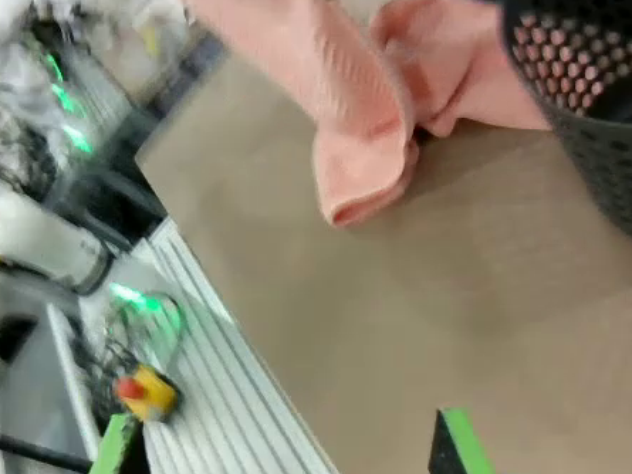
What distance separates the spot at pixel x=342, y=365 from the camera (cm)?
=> 54.4 cm
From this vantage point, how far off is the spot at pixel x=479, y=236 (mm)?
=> 527 mm
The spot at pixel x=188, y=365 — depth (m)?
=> 0.899 m
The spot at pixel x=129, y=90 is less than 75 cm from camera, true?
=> no
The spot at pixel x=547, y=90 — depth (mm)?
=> 413 mm
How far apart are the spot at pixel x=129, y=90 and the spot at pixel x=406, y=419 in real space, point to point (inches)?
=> 70.1 in
